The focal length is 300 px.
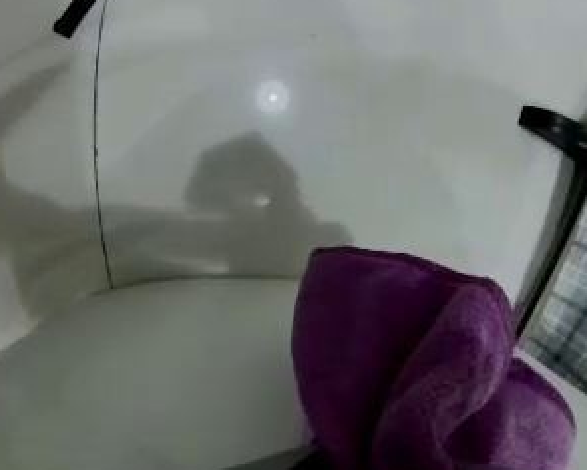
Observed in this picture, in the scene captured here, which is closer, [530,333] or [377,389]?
[377,389]

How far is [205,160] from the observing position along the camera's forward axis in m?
0.297

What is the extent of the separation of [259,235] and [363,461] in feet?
0.863

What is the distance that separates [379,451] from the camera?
0.211 ft

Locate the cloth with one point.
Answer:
[420, 375]

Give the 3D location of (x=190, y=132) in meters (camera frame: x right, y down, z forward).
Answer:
(-0.096, -0.095, 0.287)

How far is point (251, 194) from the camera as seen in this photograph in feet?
1.013

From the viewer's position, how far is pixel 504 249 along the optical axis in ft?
1.129

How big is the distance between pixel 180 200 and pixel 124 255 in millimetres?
82

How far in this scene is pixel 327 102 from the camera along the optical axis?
11.39 inches

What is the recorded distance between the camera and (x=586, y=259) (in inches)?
10.52

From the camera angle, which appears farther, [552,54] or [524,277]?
[524,277]

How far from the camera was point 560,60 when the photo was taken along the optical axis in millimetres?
278

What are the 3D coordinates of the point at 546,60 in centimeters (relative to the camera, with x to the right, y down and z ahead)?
(29.2, -24.2, 27.9)

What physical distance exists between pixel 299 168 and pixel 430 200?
151 mm

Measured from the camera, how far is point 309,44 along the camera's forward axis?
0.894ft

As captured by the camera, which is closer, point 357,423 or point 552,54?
point 357,423

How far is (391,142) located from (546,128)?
0.201 metres
